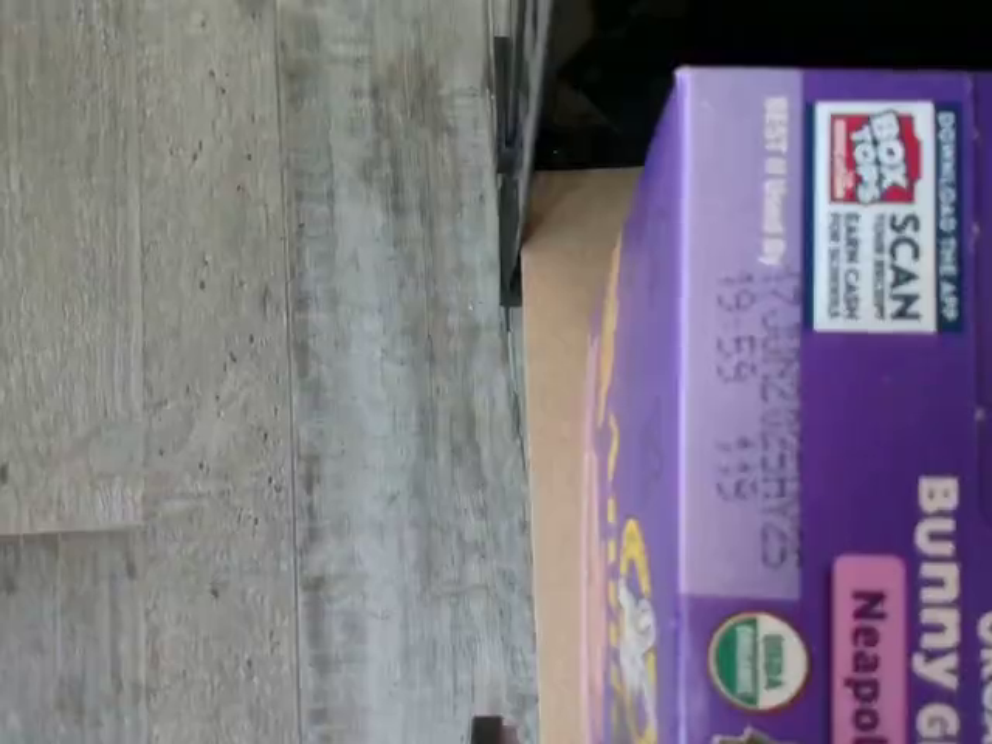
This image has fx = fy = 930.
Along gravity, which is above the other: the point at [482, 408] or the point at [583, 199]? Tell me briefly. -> The point at [583, 199] is higher.
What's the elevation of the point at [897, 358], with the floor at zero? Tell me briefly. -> It's 27.0 centimeters up.
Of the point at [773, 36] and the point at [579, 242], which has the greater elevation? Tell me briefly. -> The point at [773, 36] is higher.
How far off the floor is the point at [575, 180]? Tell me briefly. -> Its height is 7.5 centimeters.
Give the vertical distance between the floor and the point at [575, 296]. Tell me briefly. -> Its height is 7.5 centimeters.
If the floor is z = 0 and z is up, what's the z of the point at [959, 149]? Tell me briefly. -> Its height is 27.1 centimeters.
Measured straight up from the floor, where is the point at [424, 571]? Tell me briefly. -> It's 0.0 centimeters up.
